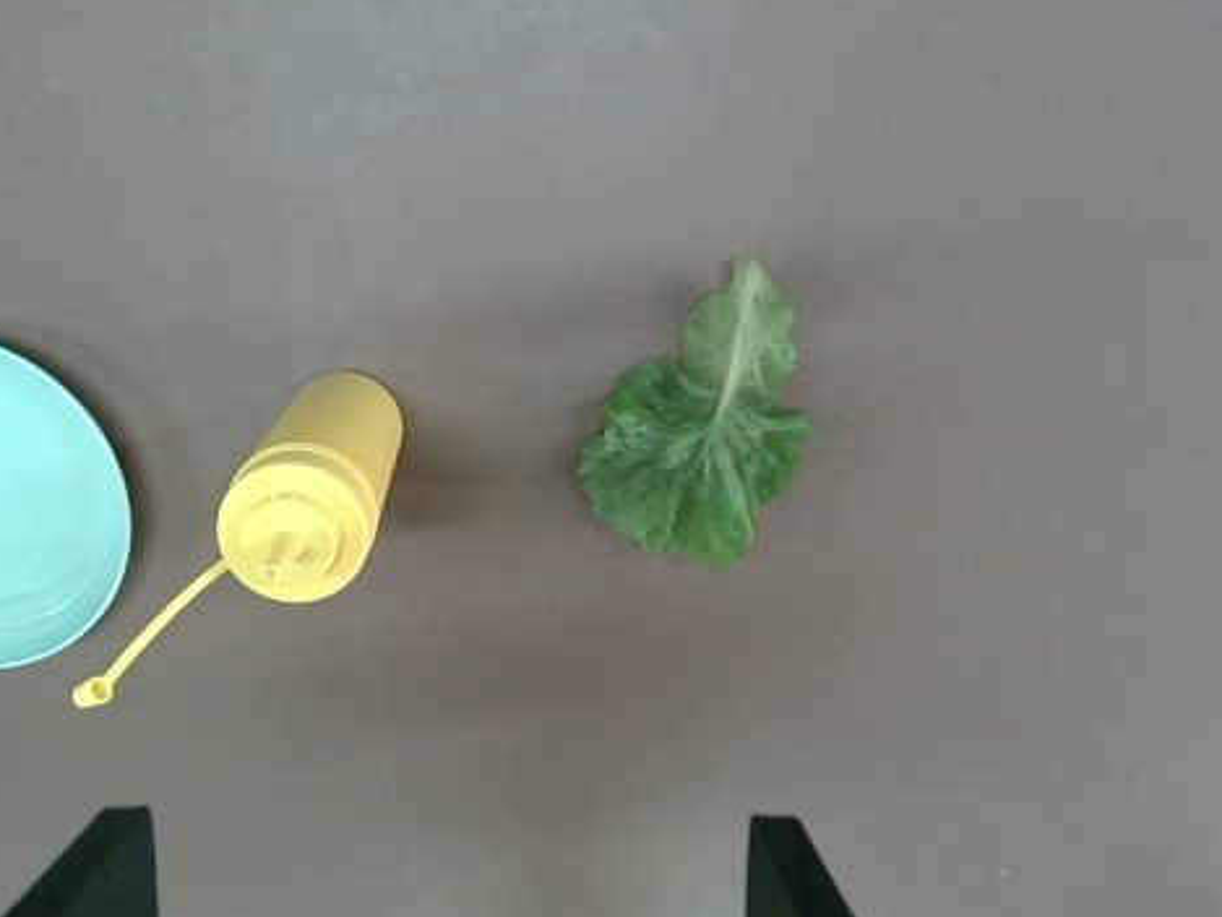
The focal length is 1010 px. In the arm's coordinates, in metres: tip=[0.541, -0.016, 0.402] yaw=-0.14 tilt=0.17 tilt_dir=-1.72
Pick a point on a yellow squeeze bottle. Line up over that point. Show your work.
Yellow squeeze bottle: pixel (298, 522)
Where the gripper would land: (501, 371)
Gap right in the picture ≈ -0.077 m
Gap up in the picture ≈ -0.026 m
Picture right, in the arm's axes = (cos(yaw), sin(yaw)) = (cos(-0.14), sin(-0.14)) = (0.990, -0.140)
Picture up, in the arm's axes = (-sin(yaw), cos(yaw)) = (0.140, 0.990)
Move = gap right × picture right + gap up × picture up = -0.077 × (0.990, -0.140) + (-0.026) × (0.140, 0.990) = (-0.080, -0.015) m
Target = tip + move = (0.541, -0.016) + (-0.080, -0.015) = (0.461, -0.031) m
Length of the move = √((-0.080)² + (-0.015)²) = 0.081 m
Lined up before moving (within 0.02 m)? 0.081 ≥ 0.02, so no
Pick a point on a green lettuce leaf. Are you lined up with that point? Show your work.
Green lettuce leaf: pixel (691, 454)
Where the gripper would land: (501, 371)
Gap right in the picture ≈ 0.104 m
Gap up in the picture ≈ -0.044 m
Picture right, in the arm's axes = (cos(yaw), sin(yaw)) = (cos(-0.14), sin(-0.14)) = (0.990, -0.140)
Picture up, in the arm's axes = (-sin(yaw), cos(yaw)) = (0.140, 0.990)
Move = gap right × picture right + gap up × picture up = 0.104 × (0.990, -0.140) + (-0.044) × (0.140, 0.990) = (0.097, -0.058) m
Target = tip + move = (0.541, -0.016) + (0.097, -0.058) = (0.638, -0.074) m
Length of the move = √(0.097² + (-0.058)²) = 0.113 m
Lined up (within 0.02 m)? 0.113 ≥ 0.02, so no
